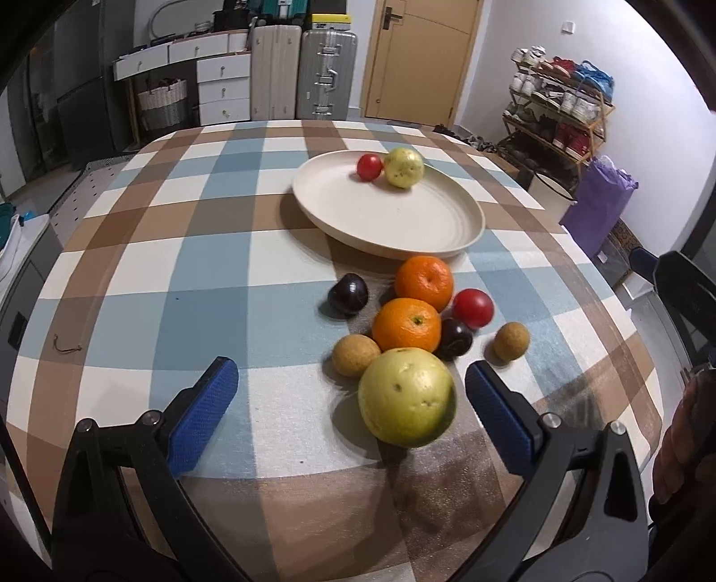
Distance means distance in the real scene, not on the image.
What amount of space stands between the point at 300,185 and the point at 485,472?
0.925ft

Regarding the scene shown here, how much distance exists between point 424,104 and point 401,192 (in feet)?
7.808

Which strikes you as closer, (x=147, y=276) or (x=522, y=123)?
(x=147, y=276)

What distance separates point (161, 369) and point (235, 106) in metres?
1.831

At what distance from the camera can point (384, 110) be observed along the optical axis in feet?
6.781

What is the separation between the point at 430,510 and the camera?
103 mm

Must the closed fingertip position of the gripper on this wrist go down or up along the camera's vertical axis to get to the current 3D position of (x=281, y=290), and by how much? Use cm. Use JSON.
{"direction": "up", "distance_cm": 2.8}

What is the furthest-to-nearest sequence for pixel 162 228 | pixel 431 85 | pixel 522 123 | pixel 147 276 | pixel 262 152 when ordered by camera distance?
pixel 431 85 → pixel 522 123 → pixel 262 152 → pixel 162 228 → pixel 147 276

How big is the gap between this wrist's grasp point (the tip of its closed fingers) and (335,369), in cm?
3.3

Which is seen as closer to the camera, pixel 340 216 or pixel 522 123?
pixel 340 216

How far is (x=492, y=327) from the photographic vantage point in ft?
0.634

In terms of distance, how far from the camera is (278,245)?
0.730 ft

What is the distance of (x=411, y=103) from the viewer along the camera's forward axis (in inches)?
80.44

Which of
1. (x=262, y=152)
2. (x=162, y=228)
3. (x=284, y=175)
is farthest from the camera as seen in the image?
(x=262, y=152)

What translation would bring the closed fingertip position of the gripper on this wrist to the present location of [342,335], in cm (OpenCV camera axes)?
(-0.5, 0.1, 4.3)

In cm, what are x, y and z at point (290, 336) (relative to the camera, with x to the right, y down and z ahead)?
(-3.8, 3.6, 16.8)

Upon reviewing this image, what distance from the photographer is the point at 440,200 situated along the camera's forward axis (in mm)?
306

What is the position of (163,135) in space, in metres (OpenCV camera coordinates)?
(-1.257, -0.972, 1.340)

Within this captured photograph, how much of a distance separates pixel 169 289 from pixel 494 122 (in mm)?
2450

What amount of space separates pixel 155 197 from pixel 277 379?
0.265 metres

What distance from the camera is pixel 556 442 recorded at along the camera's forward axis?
0.163ft

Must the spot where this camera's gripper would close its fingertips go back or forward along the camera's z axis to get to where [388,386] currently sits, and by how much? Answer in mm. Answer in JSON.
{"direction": "back", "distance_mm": 22}

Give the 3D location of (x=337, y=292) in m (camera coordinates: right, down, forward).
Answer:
(-0.008, 0.008, 0.173)

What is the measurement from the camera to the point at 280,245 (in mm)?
223

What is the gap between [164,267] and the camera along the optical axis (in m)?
0.189

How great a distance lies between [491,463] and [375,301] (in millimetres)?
138

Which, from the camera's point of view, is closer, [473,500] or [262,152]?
[473,500]
